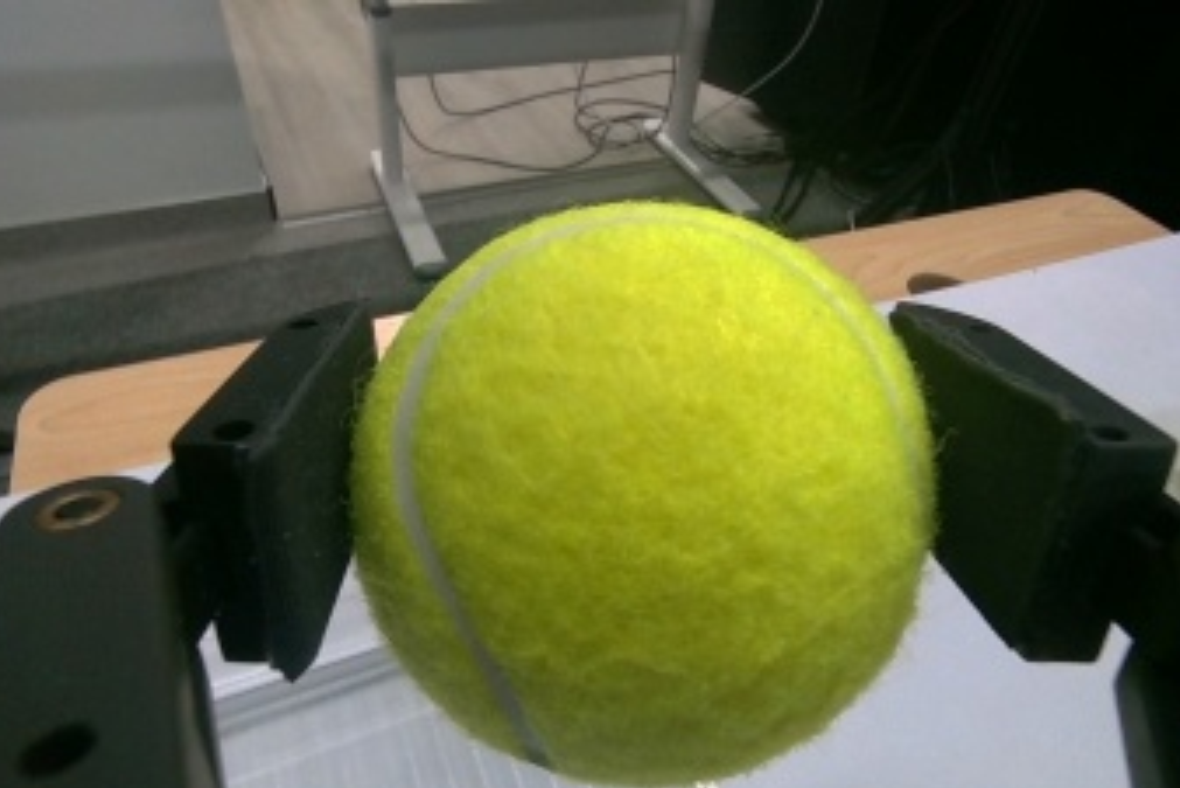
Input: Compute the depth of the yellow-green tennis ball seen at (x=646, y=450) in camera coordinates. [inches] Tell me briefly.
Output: The z-distance from the camera to the yellow-green tennis ball seen at (x=646, y=450) is 3.0 inches.
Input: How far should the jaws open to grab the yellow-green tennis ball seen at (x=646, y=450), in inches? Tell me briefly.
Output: The width of the yellow-green tennis ball seen at (x=646, y=450) is 2.7 inches.
